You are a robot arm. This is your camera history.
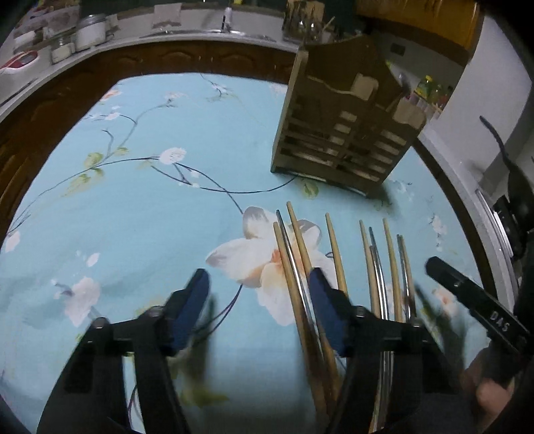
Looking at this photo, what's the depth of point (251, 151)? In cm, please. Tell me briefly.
25cm.
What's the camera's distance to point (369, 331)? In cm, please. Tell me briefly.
6cm.
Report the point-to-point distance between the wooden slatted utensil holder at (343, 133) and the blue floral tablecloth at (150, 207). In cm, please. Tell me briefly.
Roughly 20cm in a straight line.
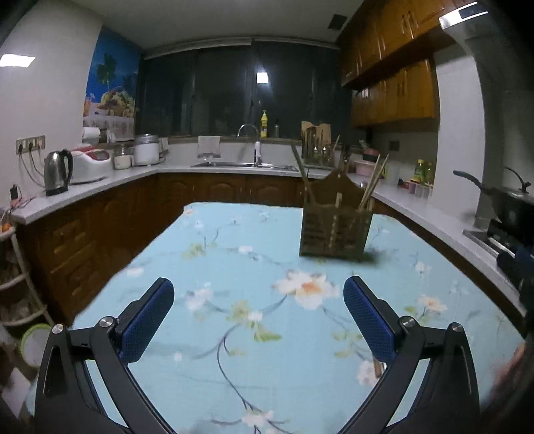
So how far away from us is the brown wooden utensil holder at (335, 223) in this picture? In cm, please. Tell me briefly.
Depth: 39cm.
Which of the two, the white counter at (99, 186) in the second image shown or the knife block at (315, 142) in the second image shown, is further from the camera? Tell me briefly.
Probably the knife block.
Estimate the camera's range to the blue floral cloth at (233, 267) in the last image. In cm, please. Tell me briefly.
It's roughly 37cm from the lens.
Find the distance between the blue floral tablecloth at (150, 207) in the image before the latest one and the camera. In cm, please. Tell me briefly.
I'd say 17cm.
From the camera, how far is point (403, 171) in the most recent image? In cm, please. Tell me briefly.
Roughly 135cm from the viewpoint.
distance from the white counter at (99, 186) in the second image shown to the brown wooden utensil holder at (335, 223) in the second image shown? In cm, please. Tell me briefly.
About 108cm.
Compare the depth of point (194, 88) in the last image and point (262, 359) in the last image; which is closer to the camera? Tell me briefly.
Point (262, 359) in the last image, by the look of it.
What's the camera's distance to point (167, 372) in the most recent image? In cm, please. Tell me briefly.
16cm, roughly.
